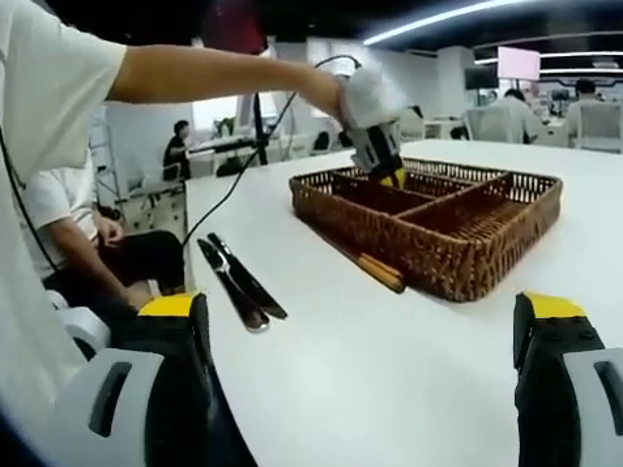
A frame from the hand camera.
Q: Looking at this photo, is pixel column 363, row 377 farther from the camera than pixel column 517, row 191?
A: No.
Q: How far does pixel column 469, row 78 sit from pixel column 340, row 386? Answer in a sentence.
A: In the real scene, pixel column 340, row 386 and pixel column 469, row 78 are separated by 391.4 centimeters, point to point.
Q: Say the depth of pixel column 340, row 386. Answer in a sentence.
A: The distance from the camera to pixel column 340, row 386 is 14.5 centimeters.
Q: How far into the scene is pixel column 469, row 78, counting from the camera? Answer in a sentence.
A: Judging by eye, pixel column 469, row 78 is 275.9 centimeters from the camera.
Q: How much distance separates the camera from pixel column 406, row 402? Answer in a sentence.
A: The image puts pixel column 406, row 402 at a depth of 12.4 centimeters.
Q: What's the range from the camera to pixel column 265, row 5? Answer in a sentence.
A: Pixel column 265, row 5 sits 267.3 centimeters from the camera.
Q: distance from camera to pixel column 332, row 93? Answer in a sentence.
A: Along the camera's viewing axis, pixel column 332, row 93 is 33.3 centimeters out.
